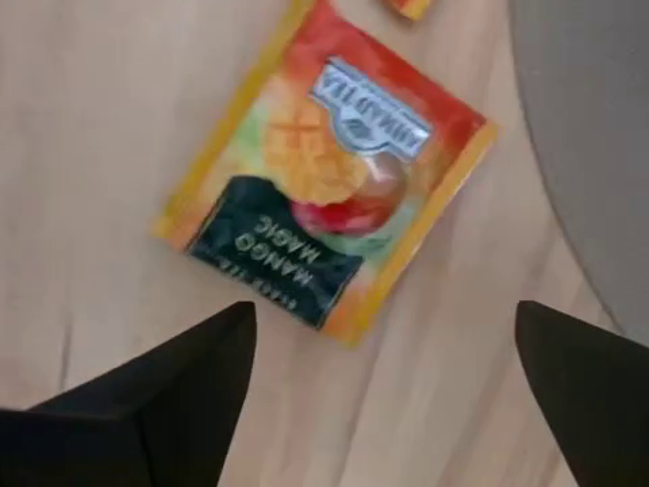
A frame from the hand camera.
The distance between the lens and the point at (x=322, y=103) is 11.4 centimetres.
The distance of the point at (x=79, y=341) from the point at (x=62, y=215) is about 3.5 centimetres.
The point at (x=43, y=60) lies at a distance from the point at (x=626, y=440) of about 14.9 centimetres.
Comparing the point at (x=626, y=440) and the point at (x=43, y=60), the smaller distance from the camera belongs to the point at (x=626, y=440).
